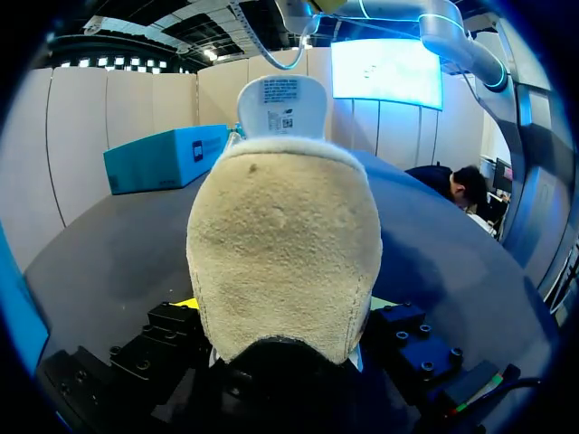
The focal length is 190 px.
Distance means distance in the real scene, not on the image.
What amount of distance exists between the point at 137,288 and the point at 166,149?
334 millimetres

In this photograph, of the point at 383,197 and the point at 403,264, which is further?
the point at 383,197

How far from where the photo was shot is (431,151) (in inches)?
66.80

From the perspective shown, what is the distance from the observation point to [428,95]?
93.8 centimetres

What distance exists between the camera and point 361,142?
1901 millimetres

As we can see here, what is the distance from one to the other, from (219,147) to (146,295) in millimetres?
577

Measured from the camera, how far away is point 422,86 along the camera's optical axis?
36.45 inches

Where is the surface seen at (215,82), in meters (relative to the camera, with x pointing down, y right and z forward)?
(-1.920, -0.992, 1.996)

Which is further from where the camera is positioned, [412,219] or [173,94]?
[173,94]

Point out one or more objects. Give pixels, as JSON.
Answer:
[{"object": "labelled tongue", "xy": [281, 99]}]

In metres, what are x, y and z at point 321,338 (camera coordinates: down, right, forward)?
(0.038, 0.011, 0.053)

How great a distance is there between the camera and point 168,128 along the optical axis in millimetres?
1966

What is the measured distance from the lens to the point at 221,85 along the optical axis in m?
2.009

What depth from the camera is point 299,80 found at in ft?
0.411

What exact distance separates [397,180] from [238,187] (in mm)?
527

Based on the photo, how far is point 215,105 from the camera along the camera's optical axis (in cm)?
216.4

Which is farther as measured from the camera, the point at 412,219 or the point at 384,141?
the point at 384,141

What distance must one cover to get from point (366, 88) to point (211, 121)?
2058 millimetres
